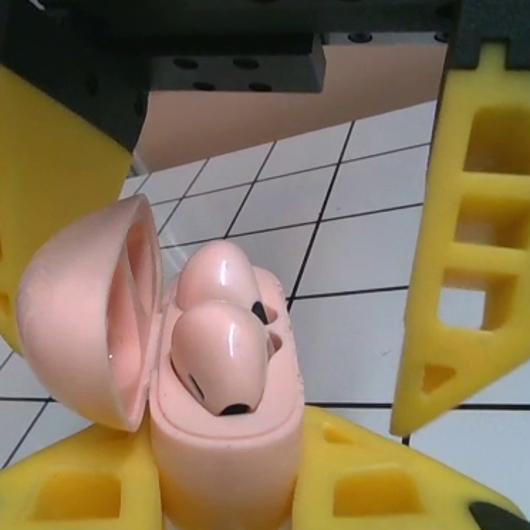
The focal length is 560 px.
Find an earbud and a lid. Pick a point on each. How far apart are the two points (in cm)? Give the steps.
Earbud: pixel (220, 341), depth ≈ 7.0 cm
Lid: pixel (91, 287), depth ≈ 7.0 cm
Difference across the image ≈ 1.7 cm
Depth difference = 7.0 − 7.0 = 0.0 cm
Distance = √(difference across the image² + depth difference²) = √(1.7² + 0.0²) = 1.7 cm
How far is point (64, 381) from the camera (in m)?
0.067
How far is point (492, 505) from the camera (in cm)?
6.2
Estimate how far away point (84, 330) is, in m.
0.066
